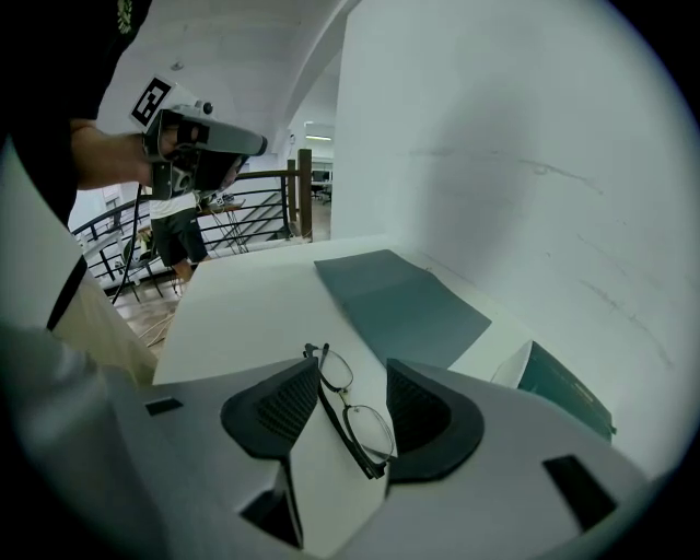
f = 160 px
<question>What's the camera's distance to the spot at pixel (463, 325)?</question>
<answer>23.5 cm</answer>
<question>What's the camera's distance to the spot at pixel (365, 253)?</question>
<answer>42.6 cm</answer>
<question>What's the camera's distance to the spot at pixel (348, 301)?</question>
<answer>26.5 cm</answer>
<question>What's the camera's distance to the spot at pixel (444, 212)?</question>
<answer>37.7 cm</answer>
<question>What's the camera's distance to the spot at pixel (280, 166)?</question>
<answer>448.3 cm</answer>
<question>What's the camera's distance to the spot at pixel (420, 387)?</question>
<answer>7.0 cm</answer>
